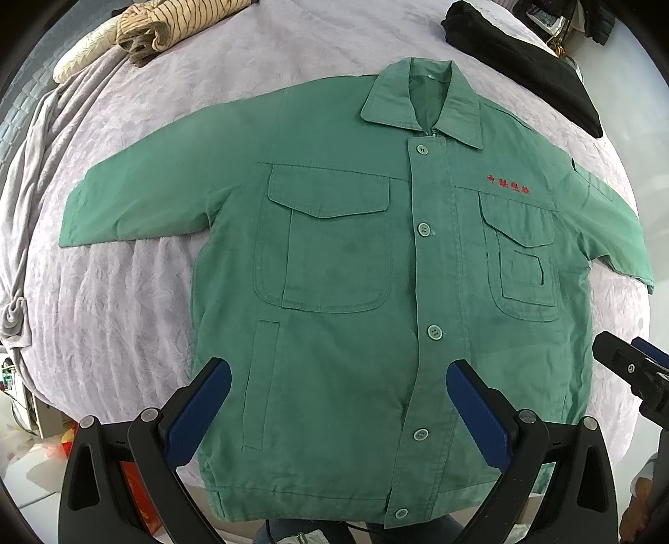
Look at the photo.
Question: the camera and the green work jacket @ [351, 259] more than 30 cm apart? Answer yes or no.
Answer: no

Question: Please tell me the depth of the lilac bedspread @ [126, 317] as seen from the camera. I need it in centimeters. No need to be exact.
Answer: It's roughly 24 cm from the lens.

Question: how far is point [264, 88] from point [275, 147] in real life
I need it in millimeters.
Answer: Just about 134 mm.

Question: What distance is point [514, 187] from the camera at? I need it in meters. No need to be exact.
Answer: Looks like 0.27 m.

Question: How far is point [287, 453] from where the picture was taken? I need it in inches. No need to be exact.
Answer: 8 in, roughly.

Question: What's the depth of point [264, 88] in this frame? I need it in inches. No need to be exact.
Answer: 12 in from the camera.

